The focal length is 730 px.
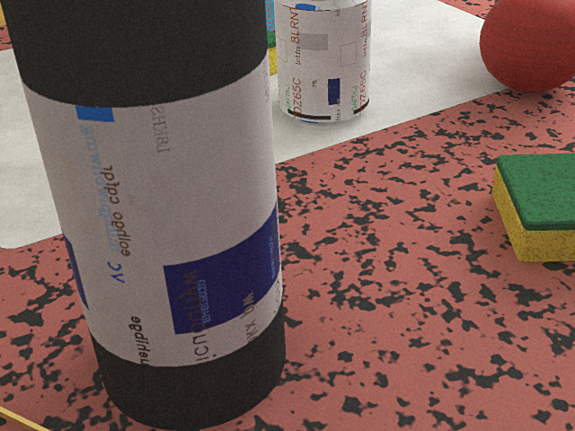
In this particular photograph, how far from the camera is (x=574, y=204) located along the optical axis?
39.4cm

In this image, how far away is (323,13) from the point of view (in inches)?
19.05

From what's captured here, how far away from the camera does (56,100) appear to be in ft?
0.762

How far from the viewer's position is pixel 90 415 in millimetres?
325

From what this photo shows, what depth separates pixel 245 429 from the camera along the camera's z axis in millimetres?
315

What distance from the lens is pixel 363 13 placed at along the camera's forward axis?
49.7cm

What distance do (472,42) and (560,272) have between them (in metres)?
0.326

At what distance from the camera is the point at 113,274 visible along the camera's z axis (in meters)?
0.269

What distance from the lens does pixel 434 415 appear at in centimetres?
31.7

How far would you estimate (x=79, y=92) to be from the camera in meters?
0.226

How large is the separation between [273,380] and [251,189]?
106 millimetres

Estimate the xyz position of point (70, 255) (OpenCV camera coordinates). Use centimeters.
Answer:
(-8.5, 1.6, 28.6)

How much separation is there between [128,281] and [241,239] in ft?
0.145

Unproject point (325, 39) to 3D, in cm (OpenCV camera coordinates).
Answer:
(2.6, -12.0, 49.4)

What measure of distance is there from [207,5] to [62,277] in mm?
234

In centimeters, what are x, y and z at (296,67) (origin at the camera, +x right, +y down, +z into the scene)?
(0.6, -10.4, 51.3)

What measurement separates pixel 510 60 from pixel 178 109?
373 mm
